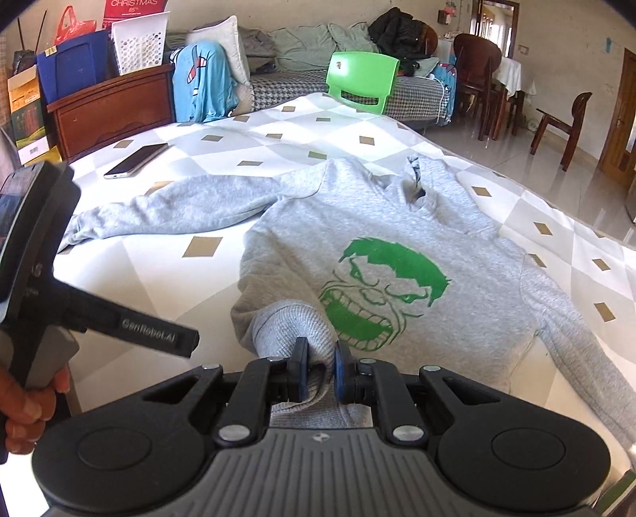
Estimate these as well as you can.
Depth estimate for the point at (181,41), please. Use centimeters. Approximately 83.9 cm.
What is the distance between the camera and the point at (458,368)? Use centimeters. Roughly 24.2 cm.
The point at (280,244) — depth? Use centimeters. Roughly 36.3 cm.
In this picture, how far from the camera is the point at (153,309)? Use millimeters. 291 mm or so.
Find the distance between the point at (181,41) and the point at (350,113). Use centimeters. Best guess: 80.5 cm.
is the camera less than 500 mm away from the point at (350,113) No
